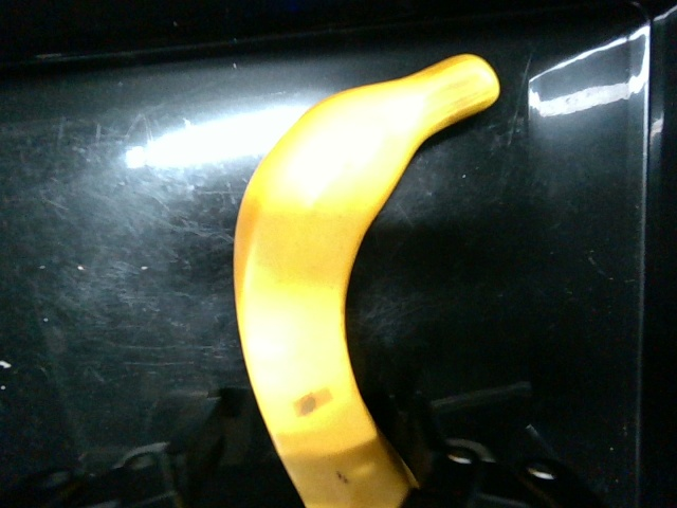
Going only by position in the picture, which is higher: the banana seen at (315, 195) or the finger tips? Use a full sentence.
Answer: In the picture, the banana seen at (315, 195) appears higher than the finger tips.
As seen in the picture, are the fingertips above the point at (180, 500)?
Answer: Yes.
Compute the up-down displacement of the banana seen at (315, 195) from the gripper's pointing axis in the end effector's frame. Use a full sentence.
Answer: In the wrist camera image, the vertical offset of the banana from the gripper's pointing line is 3.3 inches up.
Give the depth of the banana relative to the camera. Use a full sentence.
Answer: Along the camera's viewing axis, the banana is 4.5 inches out.
